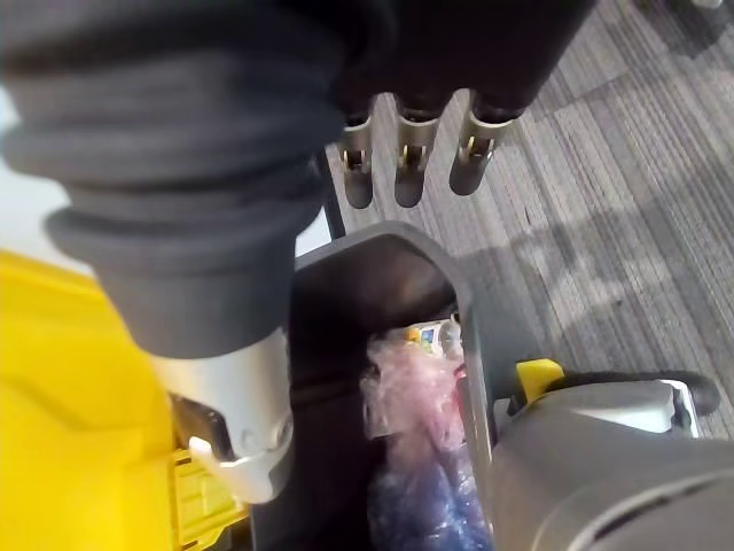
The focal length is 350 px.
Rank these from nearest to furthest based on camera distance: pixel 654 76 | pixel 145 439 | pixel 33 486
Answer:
1. pixel 33 486
2. pixel 145 439
3. pixel 654 76

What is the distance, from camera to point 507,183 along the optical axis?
1.970 ft

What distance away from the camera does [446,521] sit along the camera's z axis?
0.424 m

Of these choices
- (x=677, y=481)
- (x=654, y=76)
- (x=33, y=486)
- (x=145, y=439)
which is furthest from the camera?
(x=654, y=76)

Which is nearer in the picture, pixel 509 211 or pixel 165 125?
pixel 165 125

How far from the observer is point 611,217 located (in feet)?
1.690

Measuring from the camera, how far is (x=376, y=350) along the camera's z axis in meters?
0.523

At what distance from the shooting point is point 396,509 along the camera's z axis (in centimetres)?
45.3

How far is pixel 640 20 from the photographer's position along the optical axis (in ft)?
1.734

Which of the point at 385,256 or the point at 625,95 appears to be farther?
the point at 625,95

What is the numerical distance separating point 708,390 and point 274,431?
599 millimetres

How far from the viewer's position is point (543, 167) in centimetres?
57.5

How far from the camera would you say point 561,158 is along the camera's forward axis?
56.3 centimetres

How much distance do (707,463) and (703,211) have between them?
0.492 metres

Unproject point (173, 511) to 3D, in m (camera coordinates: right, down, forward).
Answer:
(-0.154, 0.189, 0.291)

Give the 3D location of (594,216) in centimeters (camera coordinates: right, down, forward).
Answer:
(36.4, -10.9, 52.7)

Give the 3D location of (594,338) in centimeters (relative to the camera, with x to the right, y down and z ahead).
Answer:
(34.7, 7.3, 50.3)

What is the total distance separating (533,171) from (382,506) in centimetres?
56.7

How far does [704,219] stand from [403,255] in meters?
0.474

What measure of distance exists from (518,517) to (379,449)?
362mm

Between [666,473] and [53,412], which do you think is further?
[53,412]

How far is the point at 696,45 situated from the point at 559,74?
18.4cm

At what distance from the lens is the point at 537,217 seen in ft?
1.863
